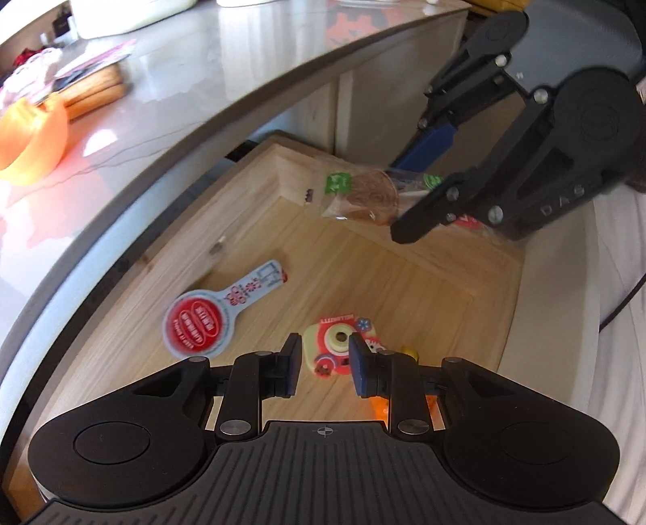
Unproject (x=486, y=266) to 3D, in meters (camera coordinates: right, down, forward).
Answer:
(0.124, 0.000, 0.208)

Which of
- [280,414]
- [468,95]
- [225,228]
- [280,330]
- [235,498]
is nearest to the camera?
[235,498]

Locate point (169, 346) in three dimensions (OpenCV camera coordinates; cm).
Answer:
(-11.0, 5.7, 19.3)

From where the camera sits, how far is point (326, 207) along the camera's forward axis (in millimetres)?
152

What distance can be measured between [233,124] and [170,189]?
2.21 inches

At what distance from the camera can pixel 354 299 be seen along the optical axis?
0.228 m

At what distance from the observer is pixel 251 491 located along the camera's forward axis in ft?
0.131

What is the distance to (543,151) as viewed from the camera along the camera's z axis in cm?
8.0

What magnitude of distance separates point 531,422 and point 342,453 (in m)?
0.045

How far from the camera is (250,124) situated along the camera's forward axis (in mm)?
180

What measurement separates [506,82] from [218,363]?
25.1 centimetres

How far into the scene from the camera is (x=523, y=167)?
92 millimetres

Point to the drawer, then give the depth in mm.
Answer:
[363, 275], 239 mm

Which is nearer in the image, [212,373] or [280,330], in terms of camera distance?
[212,373]

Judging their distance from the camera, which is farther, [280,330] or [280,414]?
[280,330]

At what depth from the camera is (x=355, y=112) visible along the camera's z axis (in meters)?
0.234

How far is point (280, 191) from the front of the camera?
27.6cm

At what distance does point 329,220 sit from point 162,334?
167 mm
